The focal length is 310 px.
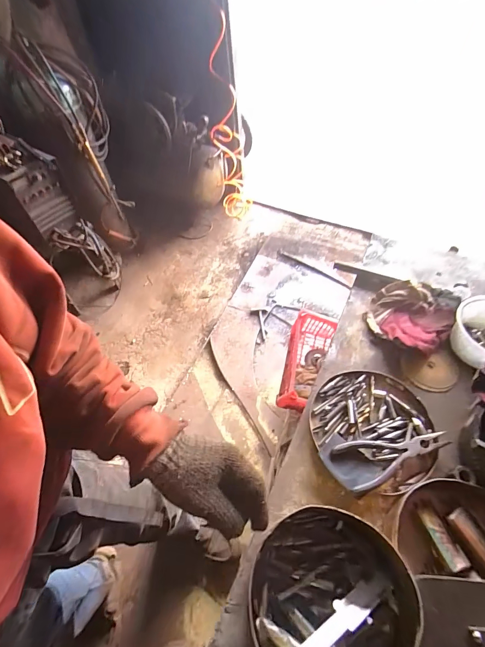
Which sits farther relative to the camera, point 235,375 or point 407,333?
point 235,375

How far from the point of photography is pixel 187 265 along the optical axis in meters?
1.705

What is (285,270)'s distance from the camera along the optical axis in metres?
1.599

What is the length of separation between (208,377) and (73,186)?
1045mm

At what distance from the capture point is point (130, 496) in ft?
1.770

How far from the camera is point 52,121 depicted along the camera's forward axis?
1168 millimetres

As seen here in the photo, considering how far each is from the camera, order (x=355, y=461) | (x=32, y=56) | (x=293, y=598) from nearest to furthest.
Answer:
1. (x=293, y=598)
2. (x=355, y=461)
3. (x=32, y=56)

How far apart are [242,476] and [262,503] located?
42 mm

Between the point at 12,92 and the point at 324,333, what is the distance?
53.76 inches

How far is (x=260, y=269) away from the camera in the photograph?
5.318ft

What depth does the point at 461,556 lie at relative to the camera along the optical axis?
1.346 ft

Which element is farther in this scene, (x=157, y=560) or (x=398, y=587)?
(x=157, y=560)

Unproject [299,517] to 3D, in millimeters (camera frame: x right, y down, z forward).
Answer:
(83, 281, 453)

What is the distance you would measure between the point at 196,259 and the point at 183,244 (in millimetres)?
136

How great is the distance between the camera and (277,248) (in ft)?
5.720

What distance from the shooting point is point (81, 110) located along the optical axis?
4.048 ft

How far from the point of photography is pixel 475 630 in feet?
1.120

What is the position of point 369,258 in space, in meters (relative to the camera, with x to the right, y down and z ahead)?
(0.307, -0.158, 0.756)

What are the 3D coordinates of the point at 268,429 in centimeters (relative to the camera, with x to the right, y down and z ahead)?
(10.3, 41.0, 121.3)

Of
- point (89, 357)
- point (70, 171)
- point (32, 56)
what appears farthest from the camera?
point (70, 171)

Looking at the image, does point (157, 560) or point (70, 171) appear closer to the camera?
point (157, 560)

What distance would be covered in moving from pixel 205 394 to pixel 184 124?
3.956 ft

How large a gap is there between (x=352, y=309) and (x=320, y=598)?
1.624 feet
